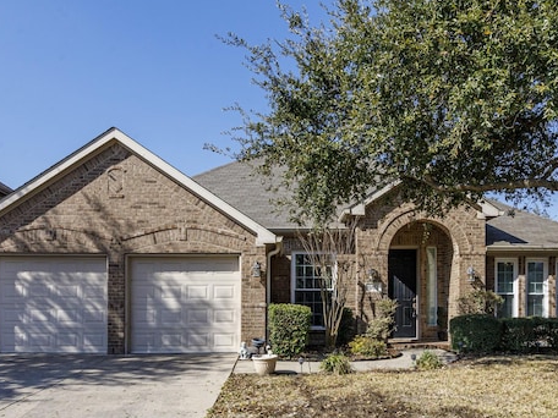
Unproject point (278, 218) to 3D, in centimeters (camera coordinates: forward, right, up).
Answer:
(1528, -1, -26)

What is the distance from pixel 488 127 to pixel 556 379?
508 centimetres

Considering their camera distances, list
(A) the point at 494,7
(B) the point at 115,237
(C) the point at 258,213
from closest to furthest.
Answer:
(A) the point at 494,7, (B) the point at 115,237, (C) the point at 258,213

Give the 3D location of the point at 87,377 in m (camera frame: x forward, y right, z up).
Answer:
(10.24, -3.58, -3.15)

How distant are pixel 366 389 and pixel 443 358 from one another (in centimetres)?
416

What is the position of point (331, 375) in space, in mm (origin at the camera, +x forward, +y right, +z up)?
(10273, 997, -3193)

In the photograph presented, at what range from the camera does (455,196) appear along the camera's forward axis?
1060 centimetres

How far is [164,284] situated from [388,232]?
5.94 meters

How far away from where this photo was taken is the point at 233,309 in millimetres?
12785

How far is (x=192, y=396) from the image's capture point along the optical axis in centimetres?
871

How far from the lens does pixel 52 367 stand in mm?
11230

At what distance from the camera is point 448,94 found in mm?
8001

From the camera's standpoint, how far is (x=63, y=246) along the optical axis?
12647 mm

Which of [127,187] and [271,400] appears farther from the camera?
[127,187]

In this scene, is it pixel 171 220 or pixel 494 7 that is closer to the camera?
pixel 494 7

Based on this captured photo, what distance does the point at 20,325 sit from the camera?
501 inches

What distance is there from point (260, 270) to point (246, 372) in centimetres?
255

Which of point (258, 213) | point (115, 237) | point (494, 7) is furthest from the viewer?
point (258, 213)

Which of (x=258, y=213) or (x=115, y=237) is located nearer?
(x=115, y=237)

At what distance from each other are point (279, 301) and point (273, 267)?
95cm

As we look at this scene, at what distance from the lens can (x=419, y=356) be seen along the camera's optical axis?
12309mm

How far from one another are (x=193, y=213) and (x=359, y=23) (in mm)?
5977

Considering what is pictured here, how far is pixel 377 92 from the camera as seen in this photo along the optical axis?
819 centimetres
